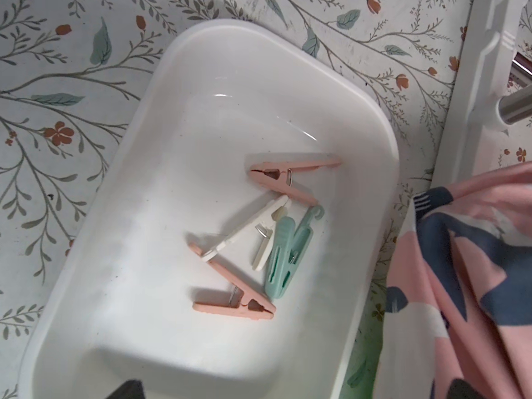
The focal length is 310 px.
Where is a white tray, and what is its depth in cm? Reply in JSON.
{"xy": [243, 102], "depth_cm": 23.7}
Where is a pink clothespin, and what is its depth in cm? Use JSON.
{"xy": [273, 174], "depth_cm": 24.1}
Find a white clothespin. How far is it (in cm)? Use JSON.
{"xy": [261, 223], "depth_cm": 23.5}
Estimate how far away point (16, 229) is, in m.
0.192
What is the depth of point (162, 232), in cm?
21.6
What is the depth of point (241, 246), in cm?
23.2
